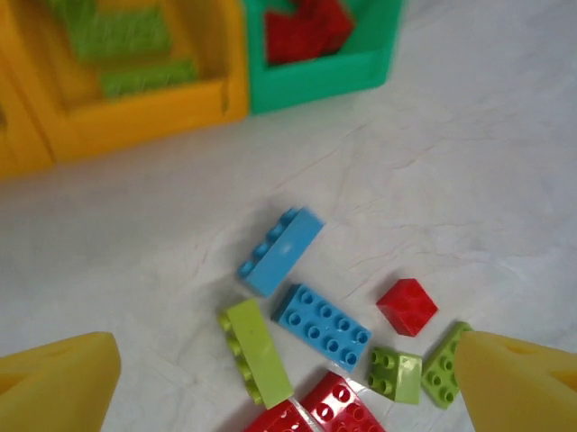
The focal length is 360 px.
Query: How far must the jaws travel forward to reach the level of the green container seen at (359, 67) (millimeters)? Roughly is fine.
Result: 219
Query: Lateral offset, tool tip to the lime brick seen at (395, 369) (millimeters)? Roughly is fine. Positive means right.
Result: +76
Query: State the distance between the gripper fingertips and the blue brick seen at (305, 314). (in millimeters) Roughly is fine.
Result: 150
Query: How should the TCP move vertically in its camera image, up or down, to point straight at the green container seen at (359, 67)?
Result: up
Query: does the tool need to go right to center on the green container seen at (359, 67)
Reply YES or NO.
Result: YES
